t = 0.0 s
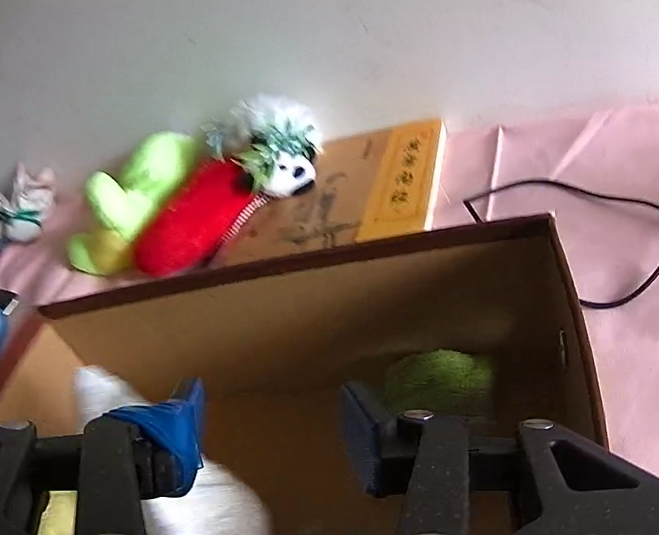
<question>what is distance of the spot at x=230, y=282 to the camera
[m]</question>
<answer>approximately 0.292 metres</answer>
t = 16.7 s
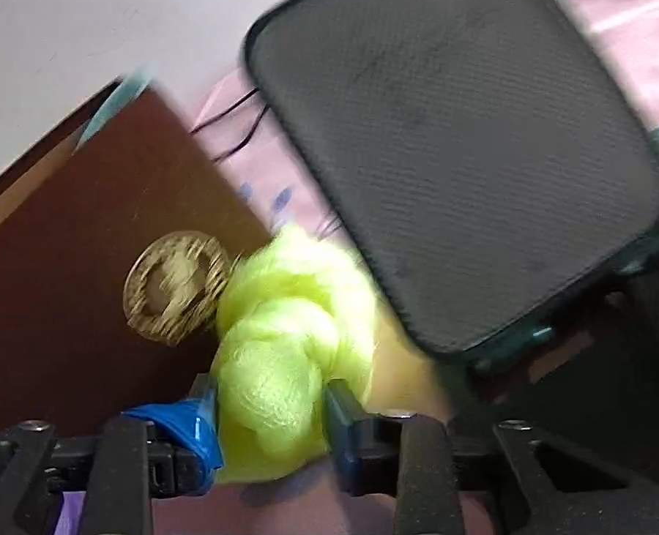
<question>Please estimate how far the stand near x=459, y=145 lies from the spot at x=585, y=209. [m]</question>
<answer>approximately 0.030 metres</answer>
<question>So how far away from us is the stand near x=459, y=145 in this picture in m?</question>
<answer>approximately 0.105 metres</answer>
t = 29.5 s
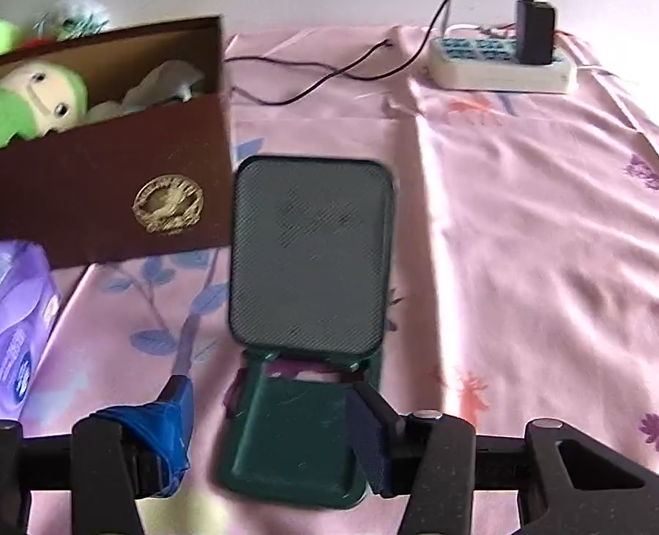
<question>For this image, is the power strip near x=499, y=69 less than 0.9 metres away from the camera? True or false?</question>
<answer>true</answer>
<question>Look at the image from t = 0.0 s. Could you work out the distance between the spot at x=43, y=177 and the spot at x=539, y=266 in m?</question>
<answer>approximately 0.714 metres</answer>
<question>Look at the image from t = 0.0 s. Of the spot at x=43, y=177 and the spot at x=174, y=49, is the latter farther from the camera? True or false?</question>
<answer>false</answer>
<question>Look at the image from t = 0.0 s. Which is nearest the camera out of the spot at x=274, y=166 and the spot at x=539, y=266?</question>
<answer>the spot at x=539, y=266</answer>
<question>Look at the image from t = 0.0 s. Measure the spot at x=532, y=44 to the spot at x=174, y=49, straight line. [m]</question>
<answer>approximately 0.374 metres</answer>
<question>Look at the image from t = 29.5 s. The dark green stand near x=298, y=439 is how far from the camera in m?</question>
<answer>approximately 0.251 metres</answer>
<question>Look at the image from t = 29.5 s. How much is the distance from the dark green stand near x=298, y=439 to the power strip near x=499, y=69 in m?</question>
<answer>approximately 0.458 metres</answer>
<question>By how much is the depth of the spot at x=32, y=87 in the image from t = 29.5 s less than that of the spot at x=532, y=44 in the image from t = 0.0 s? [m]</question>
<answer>0.121 metres</answer>
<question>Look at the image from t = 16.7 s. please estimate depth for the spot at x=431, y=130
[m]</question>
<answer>approximately 0.106 metres</answer>
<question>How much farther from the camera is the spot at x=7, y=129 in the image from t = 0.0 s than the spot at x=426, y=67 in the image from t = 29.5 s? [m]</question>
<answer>0.091 metres</answer>
